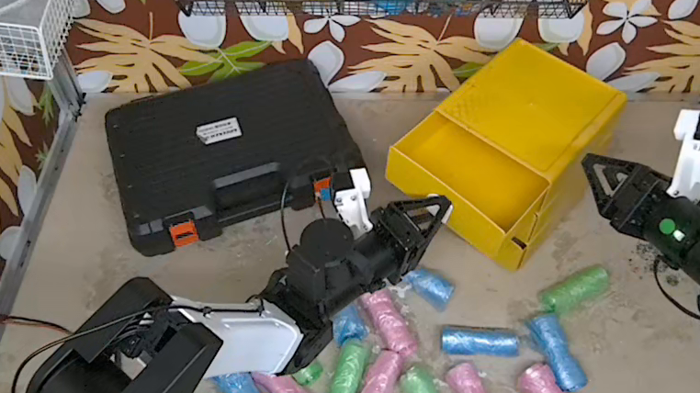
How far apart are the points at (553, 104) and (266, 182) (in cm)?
44.1
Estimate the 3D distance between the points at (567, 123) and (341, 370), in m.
0.44
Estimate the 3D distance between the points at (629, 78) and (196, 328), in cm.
100.2
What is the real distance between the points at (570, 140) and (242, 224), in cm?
49.9
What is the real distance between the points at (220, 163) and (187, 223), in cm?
11.5
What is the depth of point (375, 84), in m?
1.26
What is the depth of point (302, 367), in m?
0.71
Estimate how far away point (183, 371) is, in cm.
48.7
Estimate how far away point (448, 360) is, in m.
0.92
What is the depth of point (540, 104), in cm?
91.6
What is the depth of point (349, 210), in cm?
82.7
